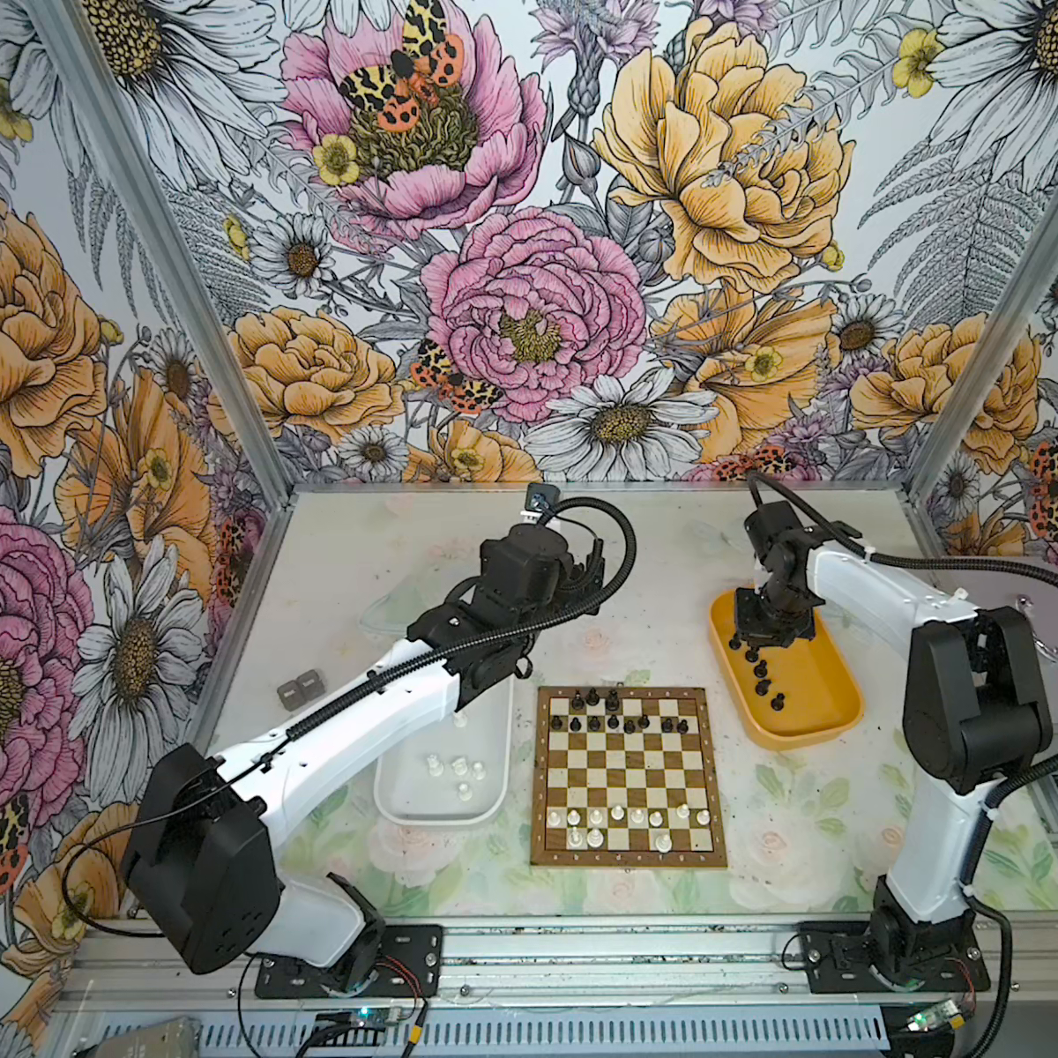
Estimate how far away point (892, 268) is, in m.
0.98
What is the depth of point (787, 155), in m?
0.86
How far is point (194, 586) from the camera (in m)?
1.01
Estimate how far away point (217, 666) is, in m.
1.06
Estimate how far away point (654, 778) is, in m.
0.88
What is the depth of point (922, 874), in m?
0.62
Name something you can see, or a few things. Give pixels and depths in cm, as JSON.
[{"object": "wooden chess board", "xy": [622, 777], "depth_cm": 87.9}, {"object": "white plastic tray", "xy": [455, 771], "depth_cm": 88.7}, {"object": "small grey bracket", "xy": [308, 682], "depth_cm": 96.2}]
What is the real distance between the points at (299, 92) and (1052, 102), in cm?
91.6
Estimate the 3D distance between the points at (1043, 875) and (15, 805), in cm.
115.2
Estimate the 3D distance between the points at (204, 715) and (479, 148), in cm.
88.7
